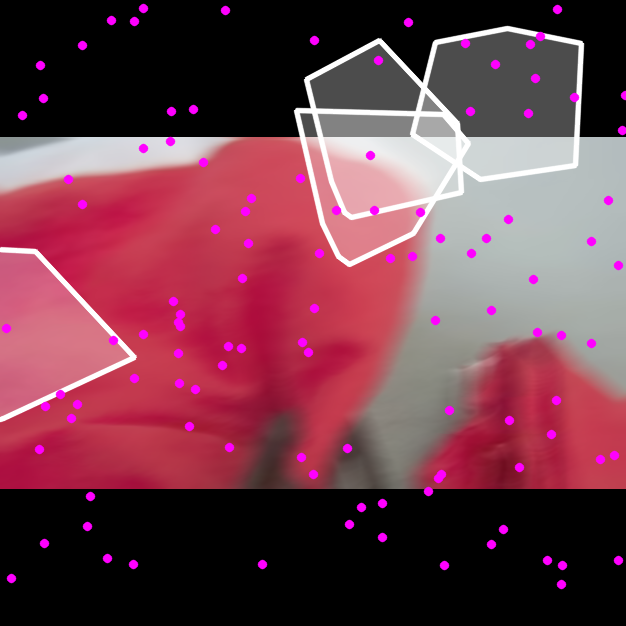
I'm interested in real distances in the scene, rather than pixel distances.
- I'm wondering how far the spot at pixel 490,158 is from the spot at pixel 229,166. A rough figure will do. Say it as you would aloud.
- two hundred eighty-two millimetres
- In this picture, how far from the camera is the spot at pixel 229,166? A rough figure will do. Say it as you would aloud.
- one hundred thirty-seven millimetres
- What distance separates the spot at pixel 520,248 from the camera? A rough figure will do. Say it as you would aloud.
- four hundred nine millimetres
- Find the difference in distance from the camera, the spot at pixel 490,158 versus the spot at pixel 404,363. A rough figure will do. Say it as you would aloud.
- one hundred fourteen millimetres
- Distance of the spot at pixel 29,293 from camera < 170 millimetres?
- yep
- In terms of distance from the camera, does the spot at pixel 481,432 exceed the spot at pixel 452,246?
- nope
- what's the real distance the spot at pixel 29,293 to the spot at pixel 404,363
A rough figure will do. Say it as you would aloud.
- one hundred seventy-one millimetres
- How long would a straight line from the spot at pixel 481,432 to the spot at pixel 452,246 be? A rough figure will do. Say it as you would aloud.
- two hundred thirty-nine millimetres
